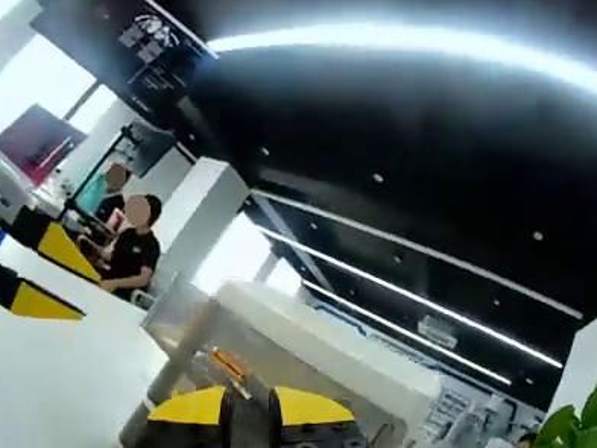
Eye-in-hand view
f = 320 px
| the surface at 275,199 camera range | 4.769 m. |
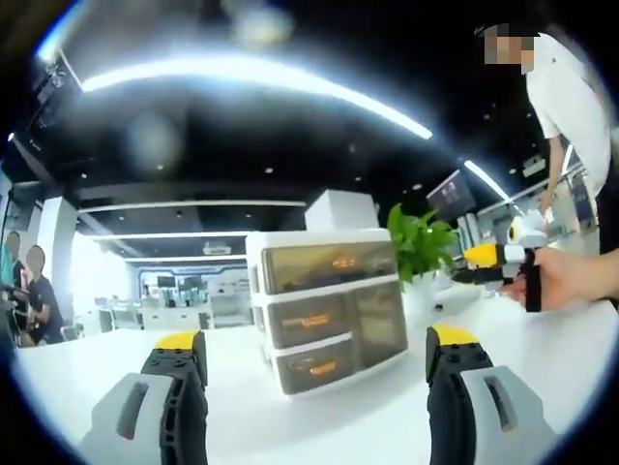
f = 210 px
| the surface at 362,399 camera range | 0.180 m. |
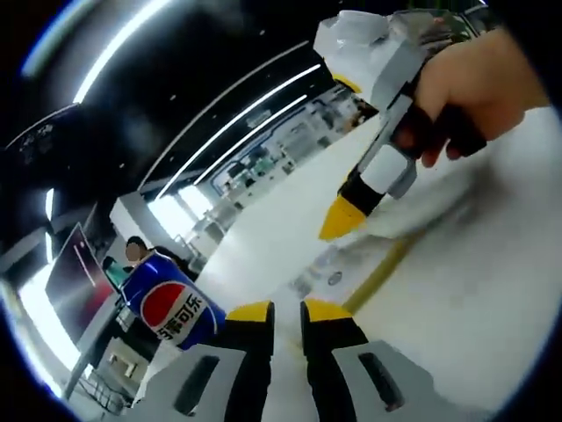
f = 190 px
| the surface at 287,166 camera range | 2.629 m. |
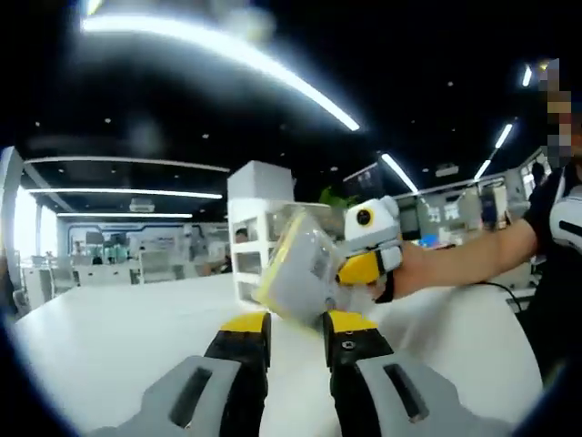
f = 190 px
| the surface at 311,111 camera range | 2.628 m. |
